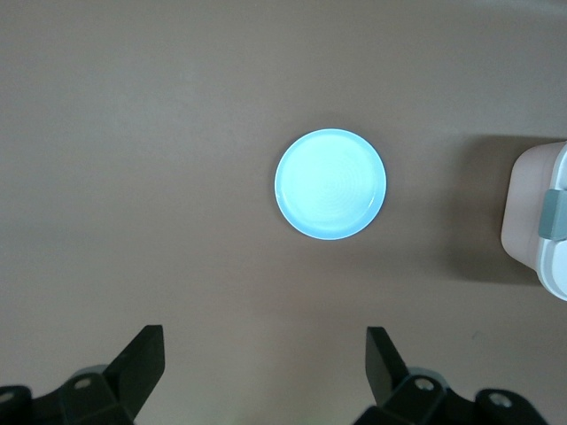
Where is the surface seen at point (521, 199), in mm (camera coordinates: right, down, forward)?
(365, -26, 528)

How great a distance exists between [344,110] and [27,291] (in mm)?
669

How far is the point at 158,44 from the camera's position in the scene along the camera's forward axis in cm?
56.3

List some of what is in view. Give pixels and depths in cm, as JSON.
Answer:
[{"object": "empty light-blue plate", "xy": [330, 183], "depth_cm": 58.9}]

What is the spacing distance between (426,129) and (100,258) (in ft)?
2.035

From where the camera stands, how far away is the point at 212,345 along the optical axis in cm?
65.0

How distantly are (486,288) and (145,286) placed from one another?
623mm

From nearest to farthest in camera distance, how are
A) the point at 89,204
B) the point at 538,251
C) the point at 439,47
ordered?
1. the point at 538,251
2. the point at 439,47
3. the point at 89,204

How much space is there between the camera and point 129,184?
603 mm

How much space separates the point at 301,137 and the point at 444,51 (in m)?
0.268

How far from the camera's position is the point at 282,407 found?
2.191 feet

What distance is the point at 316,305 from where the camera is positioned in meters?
0.631

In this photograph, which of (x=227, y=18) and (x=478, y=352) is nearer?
(x=227, y=18)

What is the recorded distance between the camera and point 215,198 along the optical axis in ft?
1.980

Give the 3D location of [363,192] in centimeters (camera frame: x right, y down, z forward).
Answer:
(13.2, -4.1, 58.9)

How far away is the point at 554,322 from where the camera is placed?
62.3 cm

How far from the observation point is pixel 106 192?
1.991ft

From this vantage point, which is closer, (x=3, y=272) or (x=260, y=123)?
(x=260, y=123)
